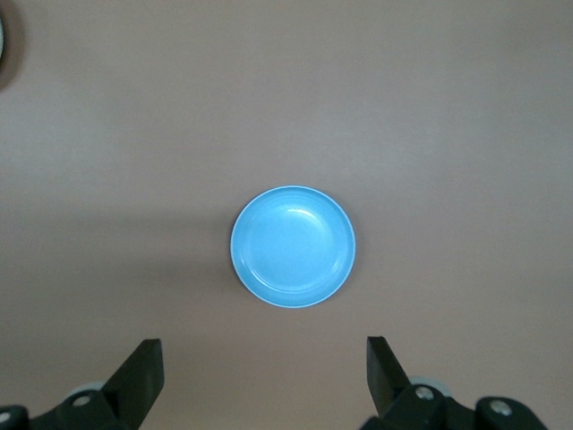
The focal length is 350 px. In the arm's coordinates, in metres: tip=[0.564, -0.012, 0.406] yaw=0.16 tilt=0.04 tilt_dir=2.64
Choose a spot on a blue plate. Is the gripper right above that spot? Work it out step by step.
Blue plate: at (293, 242)
Going straight down, the gripper lands at: (287, 230)
Gap right in the picture ~ 0.009 m
Gap up in the picture ~ -0.020 m
Picture right, in the arm's axes = (cos(yaw), sin(yaw)) = (cos(0.16), sin(0.16)) = (0.987, 0.159)
Picture up, in the arm's axes = (-sin(yaw), cos(yaw)) = (-0.159, 0.987)
Move = gap right * picture right + gap up * picture up = 0.009 * (0.987, 0.159) + (-0.020) * (-0.159, 0.987) = (0.012, -0.018) m
Target = tip + move = (0.564, -0.012) + (0.012, -0.018) = (0.576, -0.030) m
Length of the move = sqrt(0.012**2 + (-0.018)**2) = 0.022 m
Lined up (within 0.02 m)? 0.022 >= 0.02, so no
